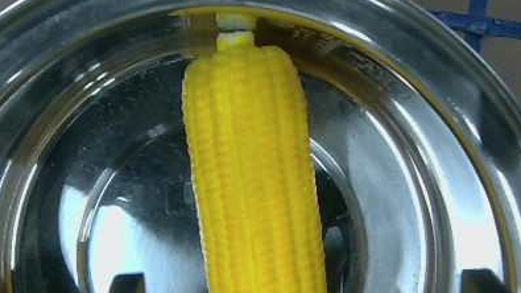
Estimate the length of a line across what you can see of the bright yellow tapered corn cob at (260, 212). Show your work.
True size ≈ 4.5 cm
Endpoints: (199, 220), (317, 205)
Size in the image = √((317 - 199)² + (220 - 205)²) = 119 px
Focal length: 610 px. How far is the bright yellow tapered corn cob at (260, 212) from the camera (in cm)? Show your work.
Distance from the camera = focal length × true size / size in the image = 610 × 4.5 / 119 = 23.1 cm
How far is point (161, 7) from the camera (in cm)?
21.0
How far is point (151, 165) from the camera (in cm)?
29.0
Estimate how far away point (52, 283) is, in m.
0.274
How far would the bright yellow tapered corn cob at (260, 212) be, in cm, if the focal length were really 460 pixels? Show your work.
Distance from the camera = focal length × true size / size in the image = 460 × 4.5 / 119 = 17.4 cm
